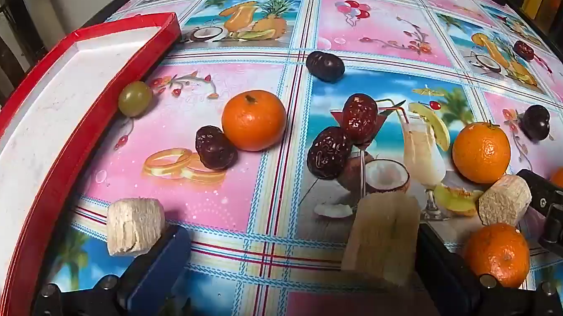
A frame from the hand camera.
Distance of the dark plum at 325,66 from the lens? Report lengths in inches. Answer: Around 6.5 inches
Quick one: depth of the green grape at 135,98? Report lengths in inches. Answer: Around 5.8 inches
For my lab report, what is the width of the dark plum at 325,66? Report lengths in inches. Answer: Around 1.1 inches
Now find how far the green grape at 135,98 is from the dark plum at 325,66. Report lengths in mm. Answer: Around 132 millimetres
